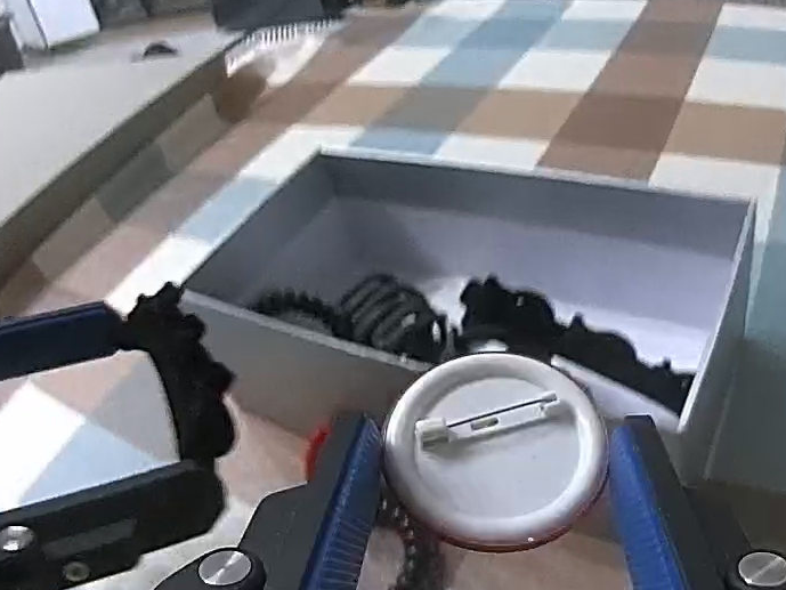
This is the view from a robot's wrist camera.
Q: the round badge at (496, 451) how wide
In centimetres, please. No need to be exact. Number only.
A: 4
